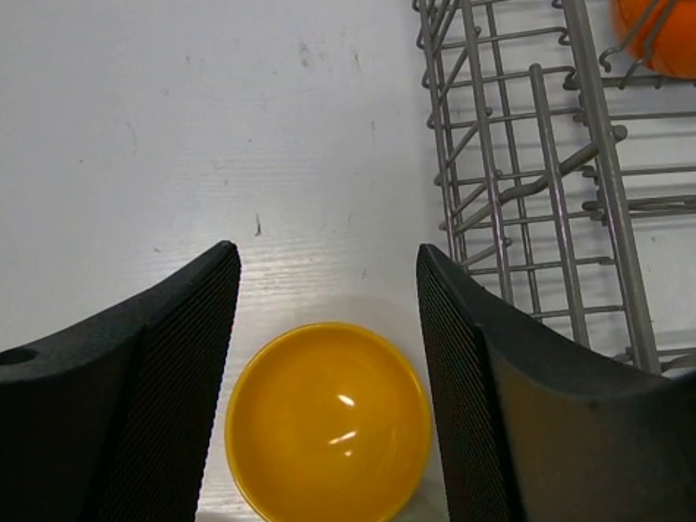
whats the distance gripper tips -> the yellow bowl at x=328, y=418
Around 233 mm.
After a 300 mm push forward along its pointing axis, is the end effector still shy of the dish rack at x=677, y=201?
No.
Measure the sideways offset of the dish rack from the jaws.
228 mm right.
